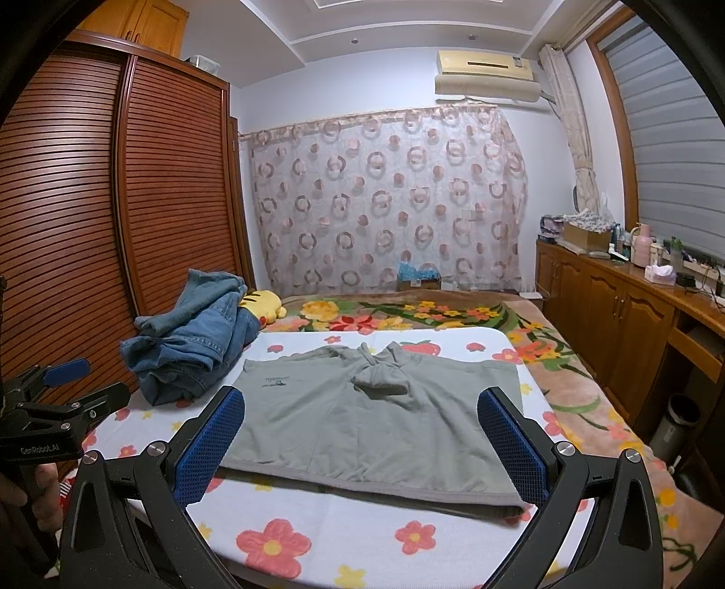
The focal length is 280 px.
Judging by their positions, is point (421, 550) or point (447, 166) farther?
point (447, 166)

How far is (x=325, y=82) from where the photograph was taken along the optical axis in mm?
1751

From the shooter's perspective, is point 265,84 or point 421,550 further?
point 265,84

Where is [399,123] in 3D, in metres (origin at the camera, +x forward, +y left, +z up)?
(1.769, -0.269, 1.372)

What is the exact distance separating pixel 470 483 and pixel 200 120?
5.018 feet

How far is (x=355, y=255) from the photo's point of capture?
2.183m

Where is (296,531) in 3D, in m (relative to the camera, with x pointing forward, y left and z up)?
(0.183, 0.057, -0.188)

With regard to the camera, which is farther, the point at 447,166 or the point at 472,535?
the point at 447,166

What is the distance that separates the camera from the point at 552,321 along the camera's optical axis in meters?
1.670

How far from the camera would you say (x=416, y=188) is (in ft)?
6.325

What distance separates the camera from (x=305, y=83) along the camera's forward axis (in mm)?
1780

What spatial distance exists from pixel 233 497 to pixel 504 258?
215.4 cm

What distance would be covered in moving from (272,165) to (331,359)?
7.103 feet

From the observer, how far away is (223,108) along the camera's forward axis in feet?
3.499

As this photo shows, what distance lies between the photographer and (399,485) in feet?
0.744

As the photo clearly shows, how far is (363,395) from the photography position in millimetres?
356

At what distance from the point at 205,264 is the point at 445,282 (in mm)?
1641

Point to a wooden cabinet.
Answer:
(611, 312)
